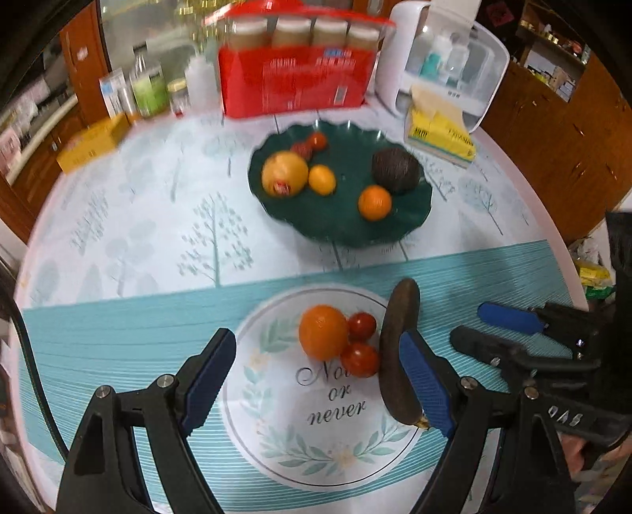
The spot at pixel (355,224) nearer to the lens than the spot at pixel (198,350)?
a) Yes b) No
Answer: b
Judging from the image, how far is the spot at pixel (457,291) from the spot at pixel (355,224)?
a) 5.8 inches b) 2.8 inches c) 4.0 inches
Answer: a
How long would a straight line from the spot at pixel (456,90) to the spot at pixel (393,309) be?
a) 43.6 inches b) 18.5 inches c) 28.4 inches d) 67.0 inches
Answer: b
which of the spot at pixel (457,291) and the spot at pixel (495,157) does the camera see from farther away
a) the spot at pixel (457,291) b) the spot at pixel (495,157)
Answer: b
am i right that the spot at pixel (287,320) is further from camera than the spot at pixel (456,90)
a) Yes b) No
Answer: b
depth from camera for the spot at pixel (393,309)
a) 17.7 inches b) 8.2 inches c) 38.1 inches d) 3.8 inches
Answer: b
